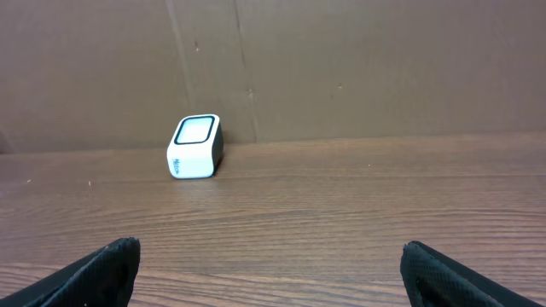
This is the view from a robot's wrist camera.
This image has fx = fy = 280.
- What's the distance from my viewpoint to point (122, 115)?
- Its depth is about 700 mm.
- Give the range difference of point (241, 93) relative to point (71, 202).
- My estimate is 114 mm.
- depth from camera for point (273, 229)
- 380 mm or so.
